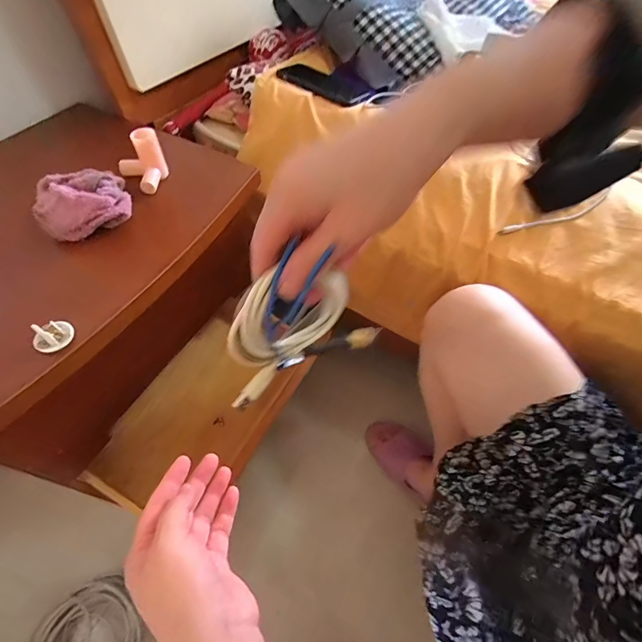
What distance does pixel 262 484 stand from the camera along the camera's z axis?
78.1cm

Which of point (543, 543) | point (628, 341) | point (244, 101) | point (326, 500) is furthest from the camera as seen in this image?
point (326, 500)

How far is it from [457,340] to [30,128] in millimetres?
702

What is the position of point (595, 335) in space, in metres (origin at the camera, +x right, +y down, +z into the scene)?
(0.346, 0.018, 0.457)

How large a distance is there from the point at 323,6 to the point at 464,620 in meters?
0.877

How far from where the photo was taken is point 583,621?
22.5 cm

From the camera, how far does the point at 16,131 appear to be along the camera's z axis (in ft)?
1.777

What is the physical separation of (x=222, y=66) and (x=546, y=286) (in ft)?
2.269

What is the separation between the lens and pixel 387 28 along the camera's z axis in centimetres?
61.6

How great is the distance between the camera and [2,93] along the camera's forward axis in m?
0.519

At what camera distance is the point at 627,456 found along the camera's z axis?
0.398 m

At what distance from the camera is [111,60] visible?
523 millimetres

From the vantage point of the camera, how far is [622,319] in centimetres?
43.8

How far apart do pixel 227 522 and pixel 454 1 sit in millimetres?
1061

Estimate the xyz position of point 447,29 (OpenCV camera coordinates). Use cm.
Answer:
(22.3, -51.3, 63.7)

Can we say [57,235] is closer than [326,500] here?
Yes

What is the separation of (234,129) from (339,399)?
600 millimetres

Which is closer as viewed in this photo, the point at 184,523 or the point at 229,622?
the point at 229,622

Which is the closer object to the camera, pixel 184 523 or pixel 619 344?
pixel 184 523

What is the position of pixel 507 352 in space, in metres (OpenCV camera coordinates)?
(0.219, 0.037, 0.424)

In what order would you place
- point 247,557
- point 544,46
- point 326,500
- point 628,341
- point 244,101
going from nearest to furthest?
1. point 544,46
2. point 628,341
3. point 244,101
4. point 247,557
5. point 326,500

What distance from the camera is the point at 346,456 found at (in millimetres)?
840

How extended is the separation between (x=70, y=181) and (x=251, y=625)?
0.450m
